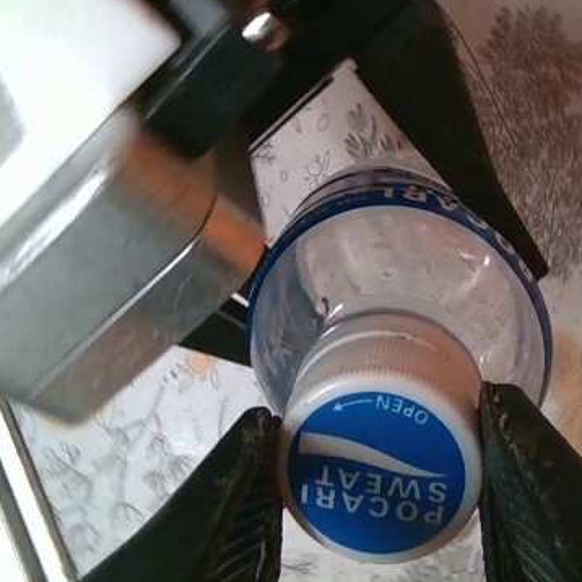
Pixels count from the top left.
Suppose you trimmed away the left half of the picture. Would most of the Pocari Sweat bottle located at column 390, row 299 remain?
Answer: yes
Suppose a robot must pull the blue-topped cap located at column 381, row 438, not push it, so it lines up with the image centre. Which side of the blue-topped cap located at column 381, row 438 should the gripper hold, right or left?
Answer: left
